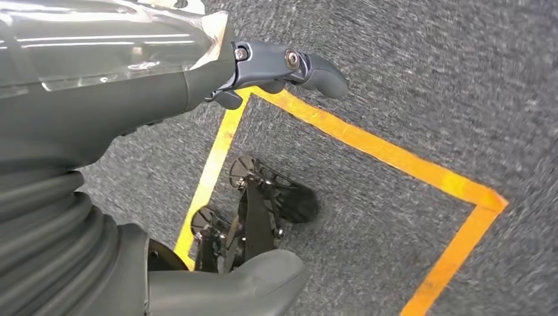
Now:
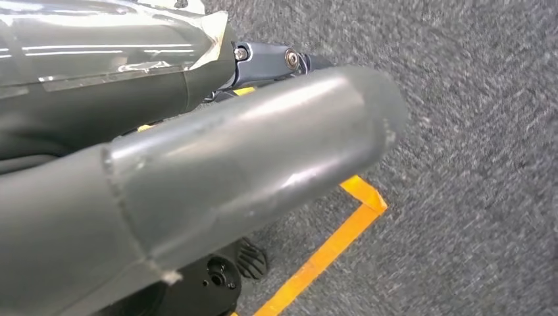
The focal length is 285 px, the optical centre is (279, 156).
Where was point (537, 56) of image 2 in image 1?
out of view
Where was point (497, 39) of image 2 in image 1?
out of view
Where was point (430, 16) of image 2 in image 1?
out of view
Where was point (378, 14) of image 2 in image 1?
out of view
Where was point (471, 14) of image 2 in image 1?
out of view
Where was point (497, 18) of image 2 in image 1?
out of view
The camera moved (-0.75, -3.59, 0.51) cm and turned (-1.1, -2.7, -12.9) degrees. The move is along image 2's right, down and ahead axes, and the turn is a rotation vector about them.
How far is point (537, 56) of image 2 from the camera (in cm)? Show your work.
Match in image 1: out of view, so can't triangulate
Depth by eye ≈ 42.7 cm
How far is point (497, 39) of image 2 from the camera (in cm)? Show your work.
Match in image 1: out of view, so can't triangulate
Depth by eye ≈ 43.7 cm
